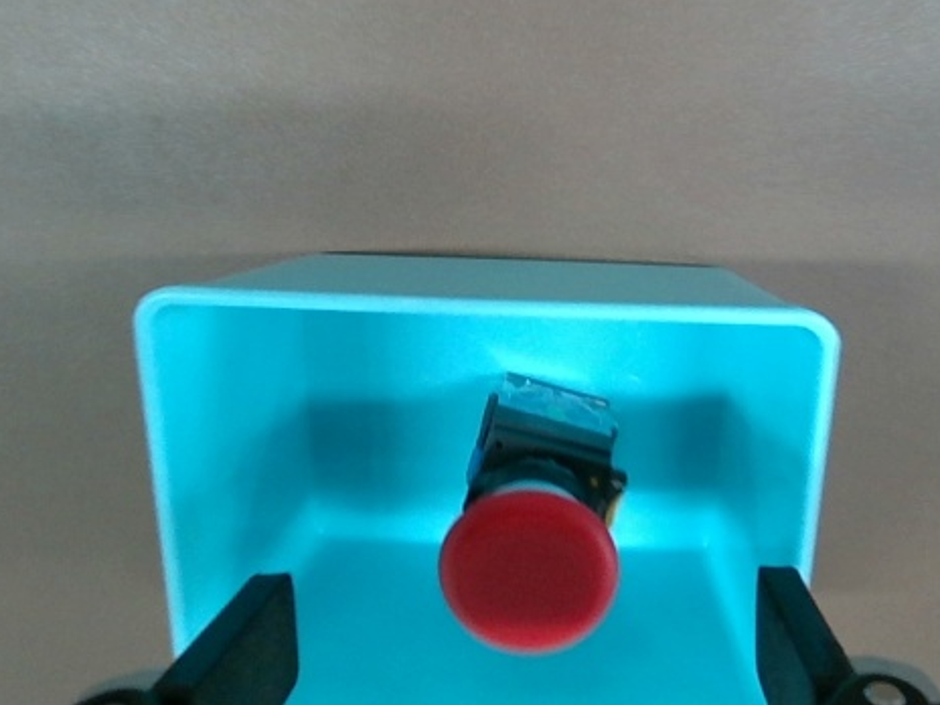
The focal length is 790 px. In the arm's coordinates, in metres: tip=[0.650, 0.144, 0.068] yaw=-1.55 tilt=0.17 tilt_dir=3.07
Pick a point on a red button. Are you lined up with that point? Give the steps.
Red button: pixel (529, 564)
Where the gripper would land: (530, 589)
Offset right in the picture: about 0.000 m
Offset up in the picture: about 0.010 m
Picture right, in the arm's axes = (cos(yaw), sin(yaw)) = (cos(-1.55), sin(-1.55)) = (0.021, -1.000)
Picture up, in the arm's axes = (-sin(yaw), cos(yaw)) = (1.000, 0.021)
Move = offset right * picture right + offset up * picture up = 0.000 * (0.021, -1.000) + 0.010 * (1.000, 0.021) = (0.010, 0.000) m
Target = tip + move = (0.650, 0.144) + (0.010, 0.000) = (0.660, 0.144) m
Length of the move = sqrt(0.010^2 + 0.000^2) = 0.010 m
Lined up (within 0.02 m)? 0.010 < 0.02, so yes
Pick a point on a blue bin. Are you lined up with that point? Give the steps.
Blue bin: pixel (179, 468)
Where the gripper would land: (530, 589)
Offset right in the picture: about -0.076 m
Offset up in the picture: about 0.025 m
Picture right, in the arm's axes = (cos(yaw), sin(yaw)) = (cos(-1.55), sin(-1.55)) = (0.021, -1.000)
Picture up, in the arm's axes = (-sin(yaw), cos(yaw)) = (1.000, 0.021)
Move = offset right * picture right + offset up * picture up = -0.076 * (0.021, -1.000) + 0.025 * (1.000, 0.021) = (0.023, 0.077) m
Target = tip + move = (0.650, 0.144) + (0.023, 0.077) = (0.673, 0.221) m
Length of the move = sqrt(0.023^2 + 0.077^2) = 0.080 m
Lined up (within 0.02 m)? 0.080 >= 0.02, so no
